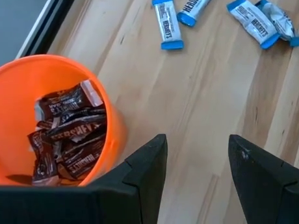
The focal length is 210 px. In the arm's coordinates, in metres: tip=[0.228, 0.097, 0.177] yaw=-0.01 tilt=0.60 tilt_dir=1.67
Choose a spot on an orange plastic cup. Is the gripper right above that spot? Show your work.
Orange plastic cup: at (10, 88)
Where the gripper would land: (198, 155)
Offset right in the picture ≈ -0.199 m
Offset up in the picture ≈ 0.067 m
Picture right, in the arm's axes = (cos(yaw), sin(yaw)) = (cos(-0.01), sin(-0.01)) = (1.000, -0.010)
Picture up, in the arm's axes = (-sin(yaw), cos(yaw)) = (0.010, 1.000)
Move = offset right × picture right + offset up × picture up = -0.199 × (1.000, -0.010) + 0.067 × (0.010, 1.000) = (-0.198, 0.069) m
Target = tip + move = (0.228, 0.097) + (-0.198, 0.069) = (0.030, 0.166) m
Length of the move = √((-0.198)² + 0.069²) = 0.210 m
Lined up (within 0.02 m)? 0.210 ≥ 0.02, so no
